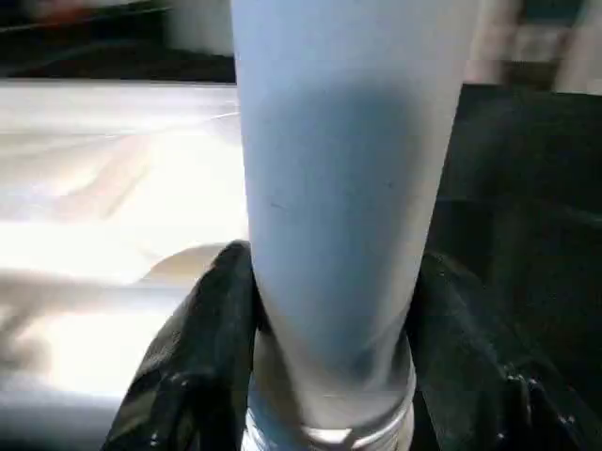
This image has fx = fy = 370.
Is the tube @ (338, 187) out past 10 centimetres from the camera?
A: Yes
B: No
B
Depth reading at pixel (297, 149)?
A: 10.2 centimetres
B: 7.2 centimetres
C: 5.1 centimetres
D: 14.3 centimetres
C
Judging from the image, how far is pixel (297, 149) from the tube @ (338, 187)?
0.8 centimetres
